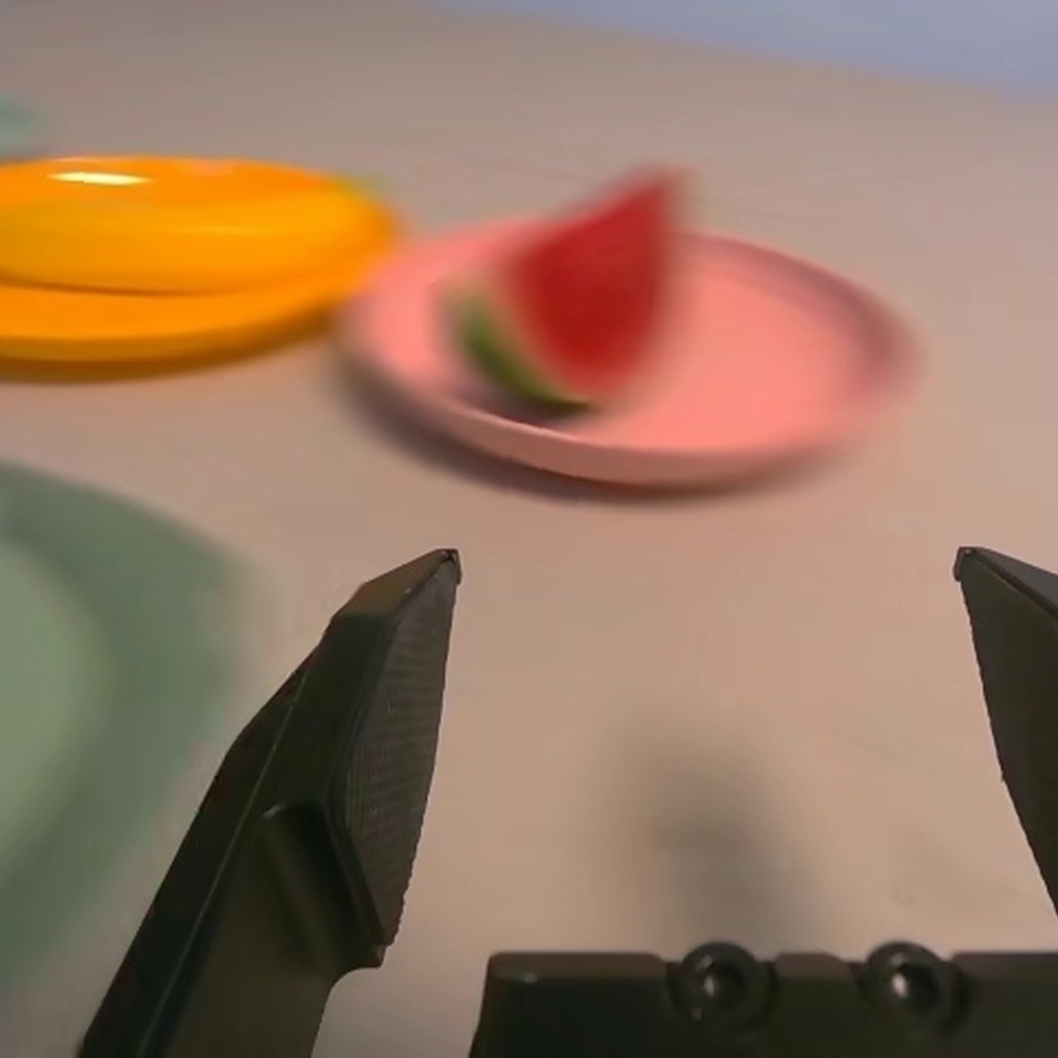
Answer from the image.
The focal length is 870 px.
If this photo were rotated a quarter turn clockwise, would the watermelon wedge end up below or above the curved yellow toy banana? below
Coming at the watermelon wedge from the same side as the curved yellow toy banana: is that the right or left in the camera image? left
If x were measured leftward from the right edge, which of the pink plate seen at x=783, y=358 and the image centre would have the higher x, the object or the centre? the centre
